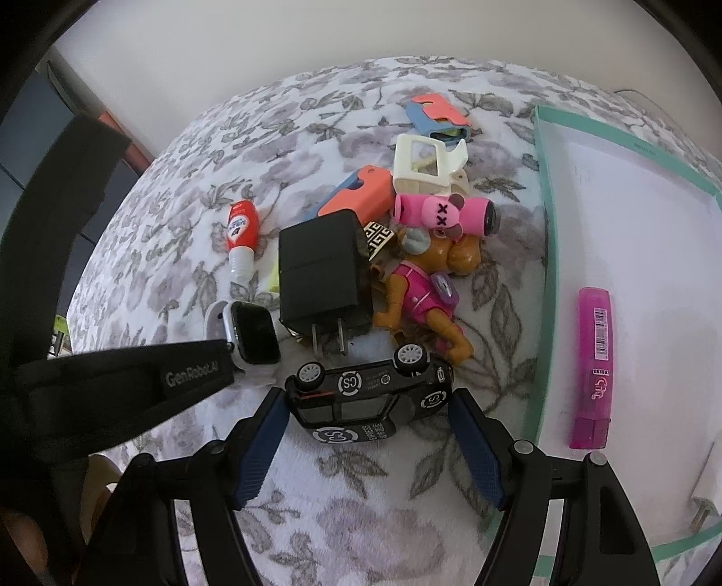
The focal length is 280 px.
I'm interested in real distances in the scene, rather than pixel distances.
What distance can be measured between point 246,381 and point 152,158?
5.344ft

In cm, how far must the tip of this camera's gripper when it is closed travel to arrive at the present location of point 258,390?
6.9

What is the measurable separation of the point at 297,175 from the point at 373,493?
0.802ft

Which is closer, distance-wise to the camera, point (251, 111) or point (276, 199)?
point (276, 199)

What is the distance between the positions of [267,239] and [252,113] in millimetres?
344

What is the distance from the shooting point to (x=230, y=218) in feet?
0.643

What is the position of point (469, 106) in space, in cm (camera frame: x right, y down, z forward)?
(10.1, -20.7, 19.8)

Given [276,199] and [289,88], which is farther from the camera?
[289,88]

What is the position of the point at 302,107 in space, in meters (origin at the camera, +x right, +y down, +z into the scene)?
(-0.087, -0.286, 0.291)

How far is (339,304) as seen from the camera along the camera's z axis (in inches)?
4.27

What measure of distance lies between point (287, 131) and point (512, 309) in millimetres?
307

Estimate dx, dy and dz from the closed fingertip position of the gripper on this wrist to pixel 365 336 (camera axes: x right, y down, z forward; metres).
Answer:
(-0.001, -0.026, 0.017)

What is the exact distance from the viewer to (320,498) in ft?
0.395

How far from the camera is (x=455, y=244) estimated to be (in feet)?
0.396

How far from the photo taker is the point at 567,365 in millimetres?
108

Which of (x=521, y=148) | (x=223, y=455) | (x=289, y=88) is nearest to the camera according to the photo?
(x=223, y=455)

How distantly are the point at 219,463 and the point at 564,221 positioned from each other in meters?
0.207

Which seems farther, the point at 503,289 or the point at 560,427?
the point at 503,289

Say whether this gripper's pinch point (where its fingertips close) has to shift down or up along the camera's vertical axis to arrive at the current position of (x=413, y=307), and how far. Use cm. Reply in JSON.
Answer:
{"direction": "up", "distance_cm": 4.1}

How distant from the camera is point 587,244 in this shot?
123 millimetres

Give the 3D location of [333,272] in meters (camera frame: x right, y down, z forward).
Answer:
(-0.013, -0.019, 0.114)

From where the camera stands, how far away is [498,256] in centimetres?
14.2

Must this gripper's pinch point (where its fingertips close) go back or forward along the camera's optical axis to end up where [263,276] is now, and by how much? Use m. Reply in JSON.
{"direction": "forward", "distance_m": 0.055}

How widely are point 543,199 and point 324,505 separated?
0.227 metres

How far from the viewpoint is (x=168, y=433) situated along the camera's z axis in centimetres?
16.0

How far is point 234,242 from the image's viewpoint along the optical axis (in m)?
0.183

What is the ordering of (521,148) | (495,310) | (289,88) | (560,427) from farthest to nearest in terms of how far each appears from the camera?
(289,88) > (521,148) > (495,310) > (560,427)
